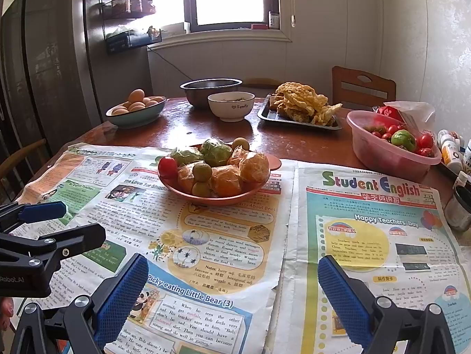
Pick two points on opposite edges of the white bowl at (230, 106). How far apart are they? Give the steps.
Physical size: about 10.1 cm
Edge pixels: (209, 106), (253, 106)
Size in the image = 253 - 209 = 44 px
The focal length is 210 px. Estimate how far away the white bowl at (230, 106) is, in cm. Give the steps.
Distance = focal length * physical size / size in the image = 210 * 10.1 / 44 = 48.2 cm
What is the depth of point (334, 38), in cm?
90.8
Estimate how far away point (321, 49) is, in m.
0.979
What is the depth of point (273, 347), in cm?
13.3
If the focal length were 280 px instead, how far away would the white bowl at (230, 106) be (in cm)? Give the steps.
Distance = focal length * physical size / size in the image = 280 * 10.1 / 44 = 64.3 cm
